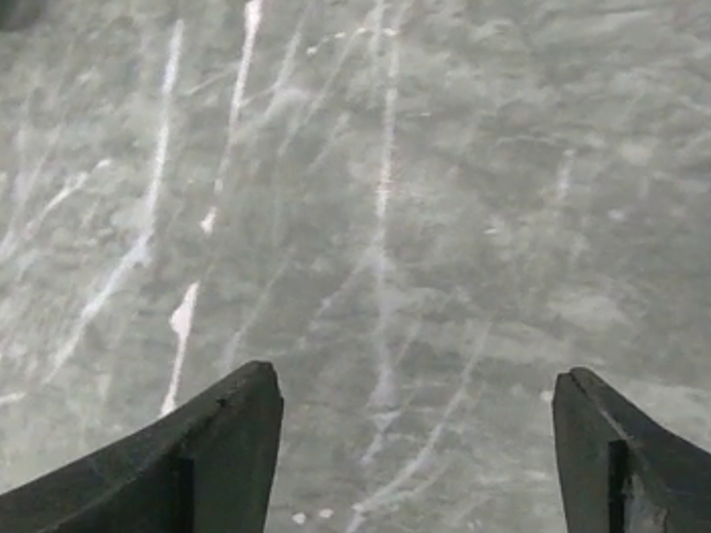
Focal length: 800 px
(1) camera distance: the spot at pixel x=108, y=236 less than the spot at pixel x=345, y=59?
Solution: no
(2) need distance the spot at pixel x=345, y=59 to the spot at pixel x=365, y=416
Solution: roughly 12.8 cm
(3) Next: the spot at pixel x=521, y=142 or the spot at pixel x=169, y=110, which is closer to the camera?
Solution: the spot at pixel x=521, y=142
